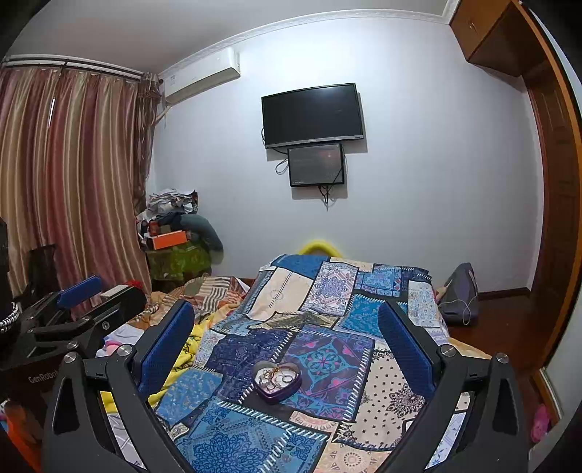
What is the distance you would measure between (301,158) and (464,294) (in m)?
1.51

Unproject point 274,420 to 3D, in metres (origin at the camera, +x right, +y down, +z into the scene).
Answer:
(-0.016, 0.310, 0.297)

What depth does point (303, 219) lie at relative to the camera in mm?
1694

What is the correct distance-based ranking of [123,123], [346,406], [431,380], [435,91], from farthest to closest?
1. [123,123]
2. [435,91]
3. [346,406]
4. [431,380]

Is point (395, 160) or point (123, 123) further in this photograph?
point (123, 123)

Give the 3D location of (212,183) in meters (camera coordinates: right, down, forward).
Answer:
(-0.628, -0.505, 1.874)

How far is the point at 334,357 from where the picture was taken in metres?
0.44

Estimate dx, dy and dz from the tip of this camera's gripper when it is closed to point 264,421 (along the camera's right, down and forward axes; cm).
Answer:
(-3.4, 27.4, 16.4)

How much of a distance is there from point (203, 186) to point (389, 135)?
1.60 metres

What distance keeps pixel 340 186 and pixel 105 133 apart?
6.924 ft

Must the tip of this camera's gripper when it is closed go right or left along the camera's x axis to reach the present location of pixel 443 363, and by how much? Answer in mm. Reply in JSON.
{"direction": "right", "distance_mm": 65}

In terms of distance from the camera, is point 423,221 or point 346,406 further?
point 423,221

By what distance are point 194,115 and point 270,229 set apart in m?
1.34

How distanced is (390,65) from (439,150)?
0.74 m

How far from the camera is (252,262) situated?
1.92 meters

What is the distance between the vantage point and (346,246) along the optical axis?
1.64 m

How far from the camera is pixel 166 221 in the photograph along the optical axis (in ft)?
5.33

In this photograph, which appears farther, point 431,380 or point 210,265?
point 210,265

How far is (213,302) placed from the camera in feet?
3.72

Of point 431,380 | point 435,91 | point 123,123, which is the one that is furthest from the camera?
point 123,123

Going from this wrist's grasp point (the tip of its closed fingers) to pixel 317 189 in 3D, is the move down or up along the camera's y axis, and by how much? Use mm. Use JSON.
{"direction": "up", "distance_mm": 409}

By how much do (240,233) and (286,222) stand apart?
42.6 cm

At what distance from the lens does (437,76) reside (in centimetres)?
104.9

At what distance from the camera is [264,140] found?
1.57 meters

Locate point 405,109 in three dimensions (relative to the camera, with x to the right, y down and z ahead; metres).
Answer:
(0.866, -0.935, 1.233)

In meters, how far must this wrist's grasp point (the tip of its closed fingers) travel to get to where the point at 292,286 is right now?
0.77

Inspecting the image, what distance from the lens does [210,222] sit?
6.447 feet
